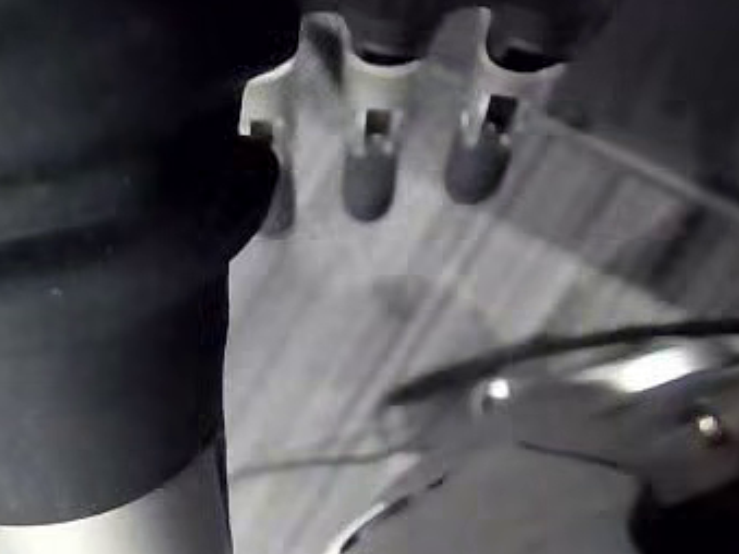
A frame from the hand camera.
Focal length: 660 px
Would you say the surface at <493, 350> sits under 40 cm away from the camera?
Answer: No.
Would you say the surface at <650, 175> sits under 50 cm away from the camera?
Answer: No.
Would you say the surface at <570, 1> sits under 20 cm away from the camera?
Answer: Yes.
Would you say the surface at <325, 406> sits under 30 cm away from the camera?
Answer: No.
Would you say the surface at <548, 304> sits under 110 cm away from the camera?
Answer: Yes.
